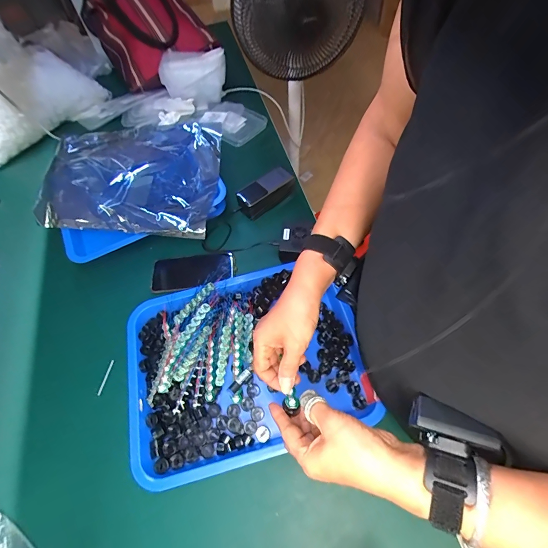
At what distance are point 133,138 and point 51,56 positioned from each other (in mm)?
358

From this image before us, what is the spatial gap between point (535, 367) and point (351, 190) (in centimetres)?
24.6

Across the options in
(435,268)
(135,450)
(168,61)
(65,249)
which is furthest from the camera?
(168,61)

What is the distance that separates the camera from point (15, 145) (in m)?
0.777

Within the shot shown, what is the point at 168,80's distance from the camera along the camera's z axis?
31.12 inches

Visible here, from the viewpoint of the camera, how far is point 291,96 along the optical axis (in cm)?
100.5

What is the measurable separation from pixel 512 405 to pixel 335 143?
1831mm

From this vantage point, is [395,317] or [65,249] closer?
[395,317]

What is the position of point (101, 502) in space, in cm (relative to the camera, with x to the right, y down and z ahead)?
(-27.8, 36.8, 52.2)

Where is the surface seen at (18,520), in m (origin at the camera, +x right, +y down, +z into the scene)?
(-0.370, 0.356, 0.467)

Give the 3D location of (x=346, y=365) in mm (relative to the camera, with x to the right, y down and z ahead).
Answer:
(118, 150, 528)

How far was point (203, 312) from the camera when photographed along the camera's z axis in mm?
547

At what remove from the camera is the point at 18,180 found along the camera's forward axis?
823 mm

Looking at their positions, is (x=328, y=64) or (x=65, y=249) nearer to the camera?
(x=65, y=249)

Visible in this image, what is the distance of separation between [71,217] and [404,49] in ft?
2.056

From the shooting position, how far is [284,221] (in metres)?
0.672

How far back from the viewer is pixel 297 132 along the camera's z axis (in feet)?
3.554

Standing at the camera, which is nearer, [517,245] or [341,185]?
[517,245]

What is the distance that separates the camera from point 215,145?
671mm

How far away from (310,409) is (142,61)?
0.890 meters

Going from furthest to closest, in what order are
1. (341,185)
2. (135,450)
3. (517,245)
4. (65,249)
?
1. (65,249)
2. (135,450)
3. (341,185)
4. (517,245)

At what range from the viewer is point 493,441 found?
0.275m
